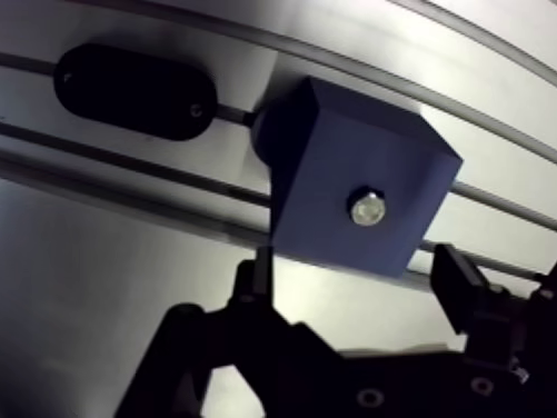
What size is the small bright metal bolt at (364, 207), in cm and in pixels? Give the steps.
Real size ≈ 1.8 cm
Edge pixels: (349, 207), (385, 207)
Size in the image = 385 - 349 = 36 px
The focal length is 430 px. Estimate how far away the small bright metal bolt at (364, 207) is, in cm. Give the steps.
Distance = focal length * real size / size in the image = 430 * 1.8 / 36 = 21.5 cm
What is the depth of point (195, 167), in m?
0.269
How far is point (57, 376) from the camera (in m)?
0.366
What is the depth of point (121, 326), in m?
0.325
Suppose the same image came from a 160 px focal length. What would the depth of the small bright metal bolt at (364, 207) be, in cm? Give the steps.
Distance = focal length * real size / size in the image = 160 * 1.8 / 36 = 8.0 cm
